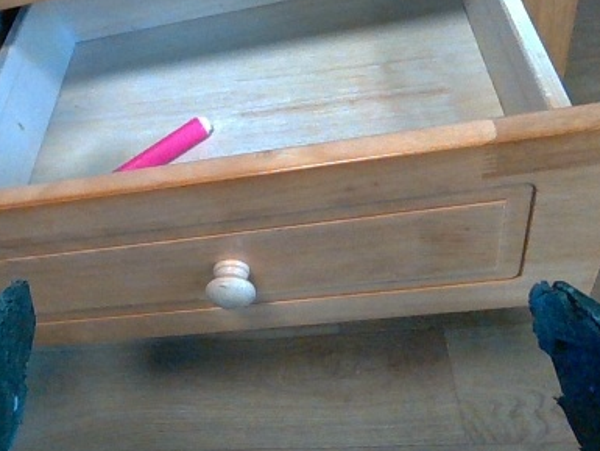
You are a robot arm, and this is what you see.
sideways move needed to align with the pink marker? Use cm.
left 4.2 cm

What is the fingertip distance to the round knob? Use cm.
roughly 20.8 cm

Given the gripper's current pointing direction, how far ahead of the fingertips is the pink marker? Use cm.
roughly 30.2 cm

